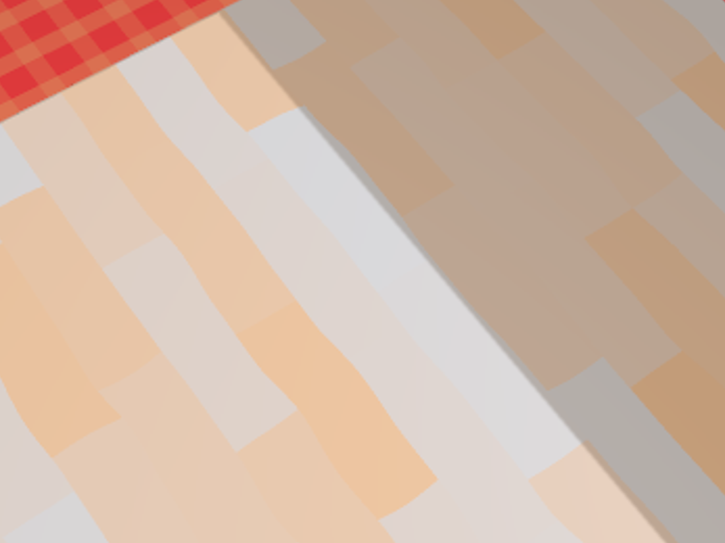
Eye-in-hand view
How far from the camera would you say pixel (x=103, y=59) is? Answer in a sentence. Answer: From the viewpoint of this photo, pixel (x=103, y=59) is 1447 mm away.
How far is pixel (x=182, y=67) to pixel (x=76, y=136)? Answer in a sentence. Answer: Pixel (x=182, y=67) and pixel (x=76, y=136) are 27 mm apart.
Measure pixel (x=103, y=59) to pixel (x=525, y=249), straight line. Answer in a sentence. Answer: From pixel (x=103, y=59) to pixel (x=525, y=249) it is 1261 mm.
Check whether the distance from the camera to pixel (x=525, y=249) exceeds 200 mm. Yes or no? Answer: yes
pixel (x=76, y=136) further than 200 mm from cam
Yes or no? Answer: yes
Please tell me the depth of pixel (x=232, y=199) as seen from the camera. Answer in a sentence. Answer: In camera coordinates, pixel (x=232, y=199) has a depth of 254 mm.
